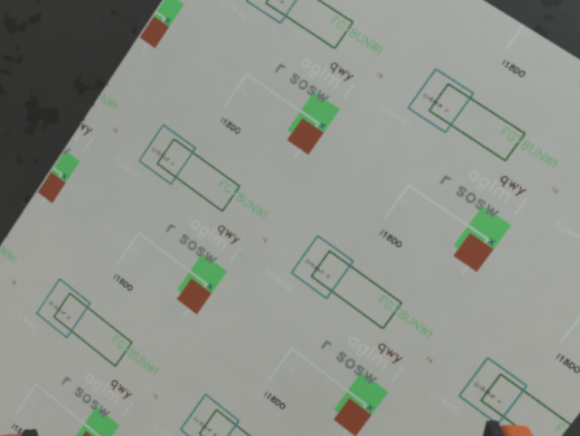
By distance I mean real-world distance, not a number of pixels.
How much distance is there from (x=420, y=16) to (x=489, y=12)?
0.02 m

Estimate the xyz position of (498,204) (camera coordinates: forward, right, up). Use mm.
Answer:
(146, 52, 3)

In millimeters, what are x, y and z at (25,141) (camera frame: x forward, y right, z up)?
(184, -83, 24)

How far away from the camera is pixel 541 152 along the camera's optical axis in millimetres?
145

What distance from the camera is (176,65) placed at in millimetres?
161

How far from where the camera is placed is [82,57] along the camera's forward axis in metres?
0.18

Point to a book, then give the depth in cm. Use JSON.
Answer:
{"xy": [304, 268], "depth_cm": 15.4}

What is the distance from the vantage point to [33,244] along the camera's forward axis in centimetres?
16.6

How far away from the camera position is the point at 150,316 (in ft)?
0.53

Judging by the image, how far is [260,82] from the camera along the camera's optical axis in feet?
0.51

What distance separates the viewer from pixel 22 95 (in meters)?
0.18

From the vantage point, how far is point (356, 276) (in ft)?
0.50

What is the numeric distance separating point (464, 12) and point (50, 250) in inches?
5.06
